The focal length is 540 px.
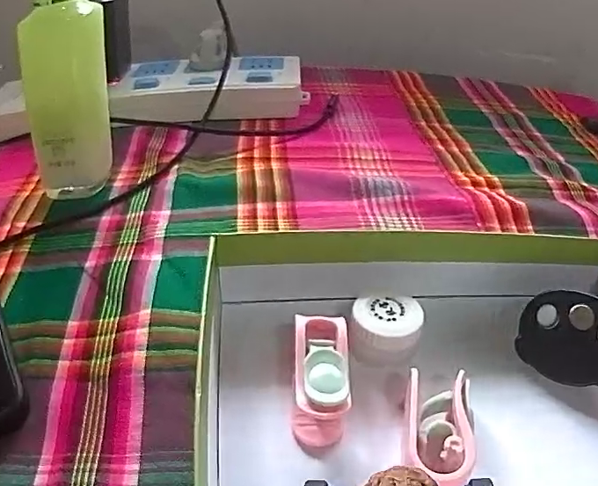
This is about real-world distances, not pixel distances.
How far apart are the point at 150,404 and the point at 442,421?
10.3cm

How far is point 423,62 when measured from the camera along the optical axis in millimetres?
566

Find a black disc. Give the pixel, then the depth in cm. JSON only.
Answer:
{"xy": [573, 333], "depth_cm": 19.0}

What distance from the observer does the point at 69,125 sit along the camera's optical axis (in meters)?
0.28

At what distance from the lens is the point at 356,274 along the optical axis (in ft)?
0.72

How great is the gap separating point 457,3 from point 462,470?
0.52 meters

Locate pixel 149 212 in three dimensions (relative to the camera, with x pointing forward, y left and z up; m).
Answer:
(0.284, 0.080, 0.019)

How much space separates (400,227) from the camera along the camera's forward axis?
0.28 metres

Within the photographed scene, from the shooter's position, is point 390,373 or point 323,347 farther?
point 390,373

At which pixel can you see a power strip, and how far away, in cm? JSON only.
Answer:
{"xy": [265, 99], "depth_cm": 37.7}

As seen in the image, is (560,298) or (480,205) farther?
(480,205)

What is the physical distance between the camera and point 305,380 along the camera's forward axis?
0.542ft

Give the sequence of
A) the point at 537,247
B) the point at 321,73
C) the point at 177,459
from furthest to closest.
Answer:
the point at 321,73 → the point at 537,247 → the point at 177,459

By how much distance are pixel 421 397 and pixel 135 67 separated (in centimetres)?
35.0

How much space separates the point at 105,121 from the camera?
0.967 feet

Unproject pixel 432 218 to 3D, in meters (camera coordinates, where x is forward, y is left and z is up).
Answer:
(0.284, -0.070, 0.014)

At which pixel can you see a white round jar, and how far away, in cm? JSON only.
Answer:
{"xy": [389, 329], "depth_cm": 18.8}

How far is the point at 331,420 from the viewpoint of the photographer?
0.553 feet

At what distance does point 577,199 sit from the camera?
1.041 feet

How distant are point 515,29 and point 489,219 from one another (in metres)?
0.38

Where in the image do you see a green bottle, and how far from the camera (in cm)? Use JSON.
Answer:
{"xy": [63, 78], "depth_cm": 26.2}

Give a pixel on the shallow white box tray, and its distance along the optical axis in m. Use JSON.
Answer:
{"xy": [257, 272], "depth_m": 0.216}
